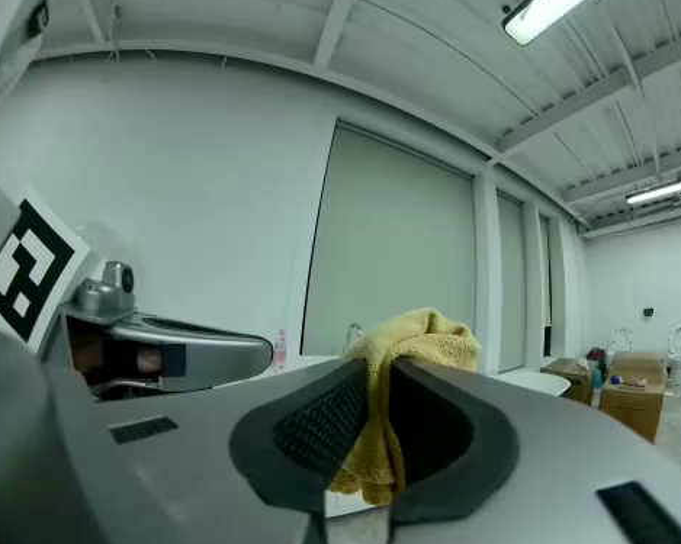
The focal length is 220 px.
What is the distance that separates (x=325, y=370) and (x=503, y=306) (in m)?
2.54

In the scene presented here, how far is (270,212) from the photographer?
50.44 inches

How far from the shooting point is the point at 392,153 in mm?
1752

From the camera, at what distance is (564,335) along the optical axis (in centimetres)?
200.8

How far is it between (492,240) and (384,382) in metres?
2.22

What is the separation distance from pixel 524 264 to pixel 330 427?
301.4cm

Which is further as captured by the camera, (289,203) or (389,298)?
(389,298)

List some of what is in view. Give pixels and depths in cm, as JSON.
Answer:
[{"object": "cloth", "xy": [414, 341], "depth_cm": 10.9}]

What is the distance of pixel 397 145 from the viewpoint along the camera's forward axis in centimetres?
175.2

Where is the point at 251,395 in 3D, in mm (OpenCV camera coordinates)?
(-31, 42, 71)

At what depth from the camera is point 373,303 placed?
1.56 meters

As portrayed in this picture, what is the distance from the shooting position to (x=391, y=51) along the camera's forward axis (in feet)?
3.75

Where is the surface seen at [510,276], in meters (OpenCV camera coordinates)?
(1.877, 0.078, 2.011)

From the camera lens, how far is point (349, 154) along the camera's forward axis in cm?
163.8

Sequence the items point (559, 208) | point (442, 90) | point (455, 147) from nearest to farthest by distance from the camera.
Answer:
point (442, 90)
point (455, 147)
point (559, 208)

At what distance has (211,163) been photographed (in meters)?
1.20

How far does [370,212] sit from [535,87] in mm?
1778

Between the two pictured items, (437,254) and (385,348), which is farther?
(437,254)
